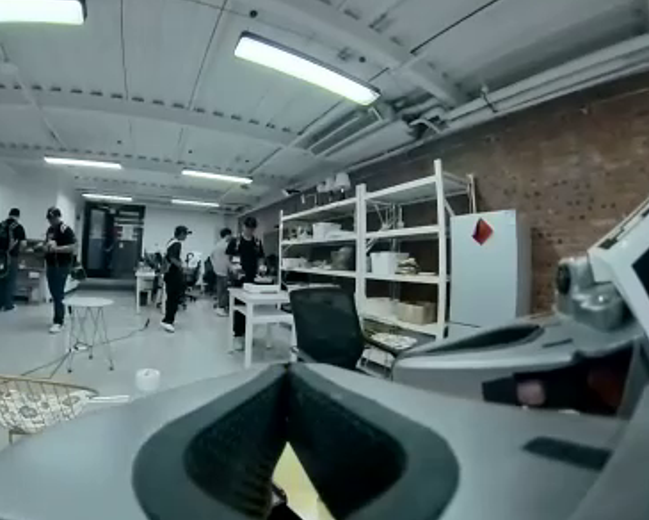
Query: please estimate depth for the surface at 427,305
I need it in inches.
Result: 95.8
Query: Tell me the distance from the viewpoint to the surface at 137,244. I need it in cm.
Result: 478.8
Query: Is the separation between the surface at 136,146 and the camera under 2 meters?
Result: no
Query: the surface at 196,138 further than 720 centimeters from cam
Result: no
